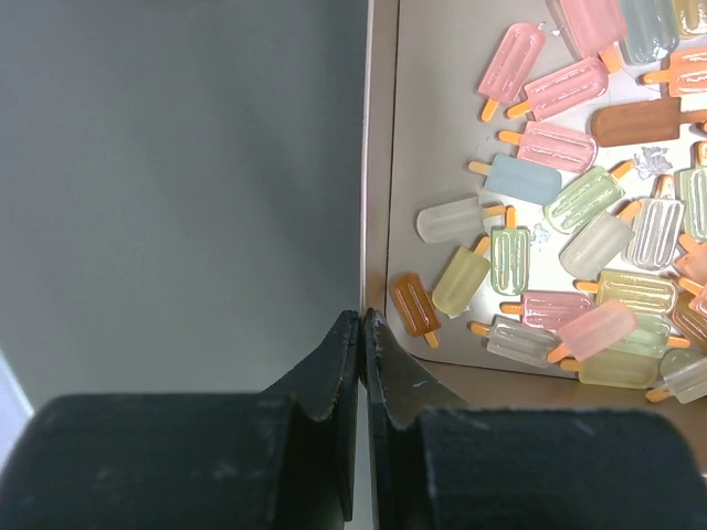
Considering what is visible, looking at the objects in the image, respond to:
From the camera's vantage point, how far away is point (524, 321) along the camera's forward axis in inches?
6.75

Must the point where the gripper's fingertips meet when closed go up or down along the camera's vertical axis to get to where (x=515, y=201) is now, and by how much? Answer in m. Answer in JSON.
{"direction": "up", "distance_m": 0.043}

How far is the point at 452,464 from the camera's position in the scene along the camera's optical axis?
0.030 metres

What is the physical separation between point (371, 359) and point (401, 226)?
83 millimetres

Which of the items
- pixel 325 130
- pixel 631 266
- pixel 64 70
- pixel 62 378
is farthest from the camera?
pixel 62 378

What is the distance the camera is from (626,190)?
0.504 feet

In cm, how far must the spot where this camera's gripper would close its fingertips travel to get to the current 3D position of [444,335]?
4.7

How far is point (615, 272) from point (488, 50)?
0.309ft

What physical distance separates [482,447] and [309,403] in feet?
0.154

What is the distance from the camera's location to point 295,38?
0.177 metres

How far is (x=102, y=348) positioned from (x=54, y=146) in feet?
0.360

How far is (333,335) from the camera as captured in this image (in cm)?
11.9

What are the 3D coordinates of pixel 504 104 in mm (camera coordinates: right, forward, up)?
(53, 156, 59)

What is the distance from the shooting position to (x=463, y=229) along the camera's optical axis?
168 mm

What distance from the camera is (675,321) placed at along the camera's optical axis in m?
0.161

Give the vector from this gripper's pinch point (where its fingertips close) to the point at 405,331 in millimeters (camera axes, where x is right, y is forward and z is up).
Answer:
(19, 32, -9)

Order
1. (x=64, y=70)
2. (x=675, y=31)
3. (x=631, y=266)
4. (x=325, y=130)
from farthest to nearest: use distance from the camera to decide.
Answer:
(x=64, y=70), (x=325, y=130), (x=631, y=266), (x=675, y=31)

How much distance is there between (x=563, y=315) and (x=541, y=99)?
3.19 inches

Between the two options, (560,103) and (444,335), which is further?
(444,335)

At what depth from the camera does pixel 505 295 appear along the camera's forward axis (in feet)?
0.560

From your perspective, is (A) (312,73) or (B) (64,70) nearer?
(A) (312,73)

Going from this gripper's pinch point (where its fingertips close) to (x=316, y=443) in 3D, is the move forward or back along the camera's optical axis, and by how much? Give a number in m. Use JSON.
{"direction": "back", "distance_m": 0.104}

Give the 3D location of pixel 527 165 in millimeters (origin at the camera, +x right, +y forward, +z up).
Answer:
(62, 158, 37)

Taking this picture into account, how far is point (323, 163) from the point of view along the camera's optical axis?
0.186 meters

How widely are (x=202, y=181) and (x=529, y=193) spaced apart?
0.470 feet

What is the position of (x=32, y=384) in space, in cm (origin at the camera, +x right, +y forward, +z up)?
(-19.8, 25.8, -7.2)
